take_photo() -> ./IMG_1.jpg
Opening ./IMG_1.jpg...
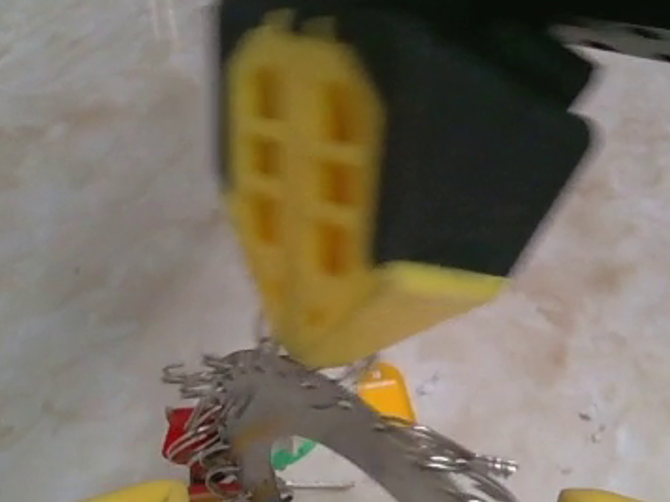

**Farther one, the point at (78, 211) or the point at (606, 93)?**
The point at (606, 93).

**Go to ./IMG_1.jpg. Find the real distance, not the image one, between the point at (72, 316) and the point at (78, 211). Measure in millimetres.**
~75 mm.

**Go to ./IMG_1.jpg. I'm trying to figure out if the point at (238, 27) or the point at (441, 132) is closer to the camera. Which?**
The point at (441, 132).

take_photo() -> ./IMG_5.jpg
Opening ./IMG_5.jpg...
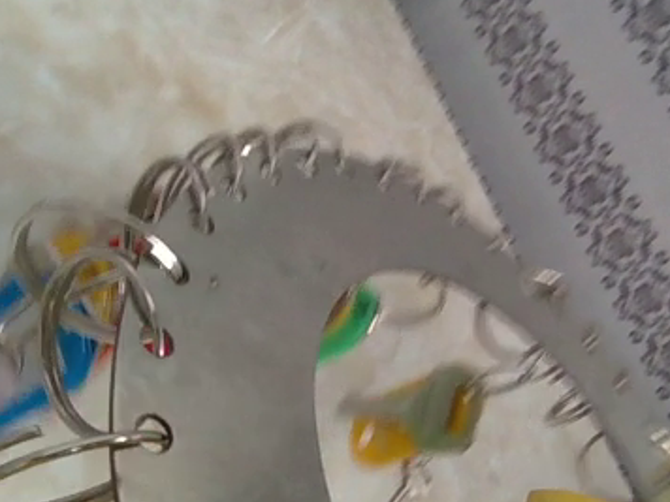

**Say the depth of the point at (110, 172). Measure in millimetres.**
~386 mm.

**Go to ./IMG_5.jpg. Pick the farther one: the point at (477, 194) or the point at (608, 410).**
The point at (477, 194).

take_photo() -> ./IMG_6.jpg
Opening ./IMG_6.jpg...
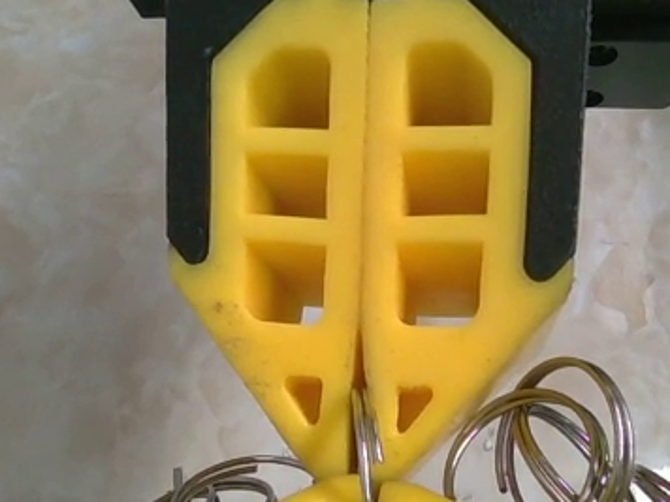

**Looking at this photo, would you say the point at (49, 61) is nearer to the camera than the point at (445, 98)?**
No.

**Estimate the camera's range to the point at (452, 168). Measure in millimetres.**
~92 mm.

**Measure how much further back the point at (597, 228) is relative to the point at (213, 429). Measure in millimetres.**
~58 mm.

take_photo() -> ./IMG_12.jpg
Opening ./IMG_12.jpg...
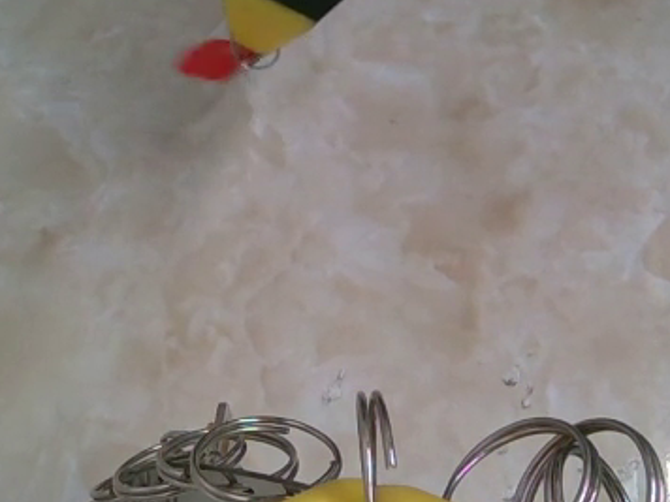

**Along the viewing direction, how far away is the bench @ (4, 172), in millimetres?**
~370 mm.

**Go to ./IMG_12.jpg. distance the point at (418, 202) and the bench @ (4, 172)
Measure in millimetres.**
~204 mm.

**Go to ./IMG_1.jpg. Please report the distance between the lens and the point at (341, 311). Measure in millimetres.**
~127 mm.

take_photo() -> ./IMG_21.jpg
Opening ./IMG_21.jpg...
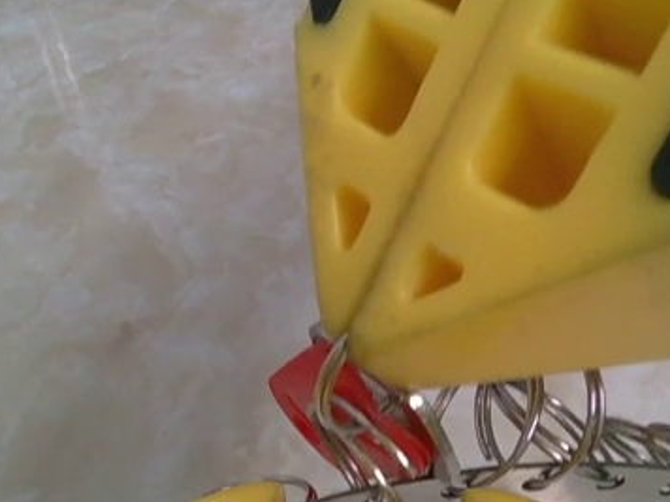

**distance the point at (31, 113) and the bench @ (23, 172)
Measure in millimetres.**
~58 mm.

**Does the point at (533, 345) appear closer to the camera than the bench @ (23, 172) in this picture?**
Yes.

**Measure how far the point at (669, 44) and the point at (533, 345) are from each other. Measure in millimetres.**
~30 mm.

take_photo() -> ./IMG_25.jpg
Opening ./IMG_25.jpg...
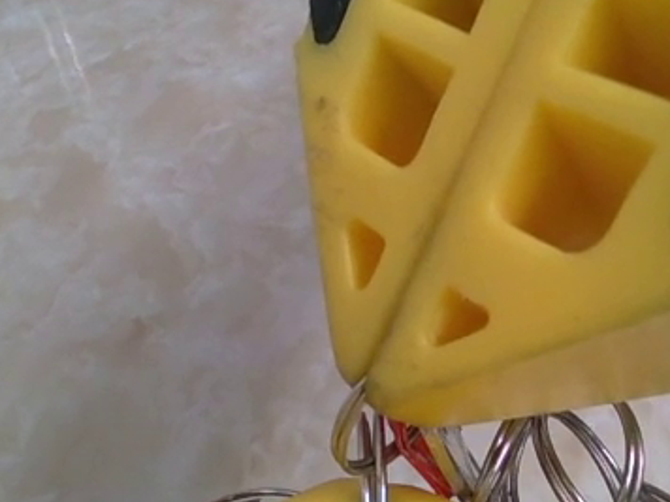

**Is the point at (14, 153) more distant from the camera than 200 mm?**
Yes.

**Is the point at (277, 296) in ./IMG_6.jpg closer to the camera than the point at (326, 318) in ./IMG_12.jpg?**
Yes.

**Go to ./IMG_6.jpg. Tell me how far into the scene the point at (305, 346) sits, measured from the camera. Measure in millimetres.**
~94 mm.

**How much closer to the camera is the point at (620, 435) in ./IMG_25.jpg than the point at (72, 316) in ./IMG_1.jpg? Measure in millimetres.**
81 mm.

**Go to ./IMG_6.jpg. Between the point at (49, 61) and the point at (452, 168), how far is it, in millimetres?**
~413 mm.

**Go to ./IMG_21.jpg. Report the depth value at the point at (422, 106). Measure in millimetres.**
~72 mm.

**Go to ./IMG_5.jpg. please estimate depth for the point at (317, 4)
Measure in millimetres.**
~636 mm.

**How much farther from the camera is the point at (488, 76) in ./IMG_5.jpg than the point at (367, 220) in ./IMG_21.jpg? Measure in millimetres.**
713 mm.

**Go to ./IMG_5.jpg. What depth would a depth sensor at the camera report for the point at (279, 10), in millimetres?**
~586 mm.

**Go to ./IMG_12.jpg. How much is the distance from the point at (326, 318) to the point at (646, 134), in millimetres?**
~193 mm.

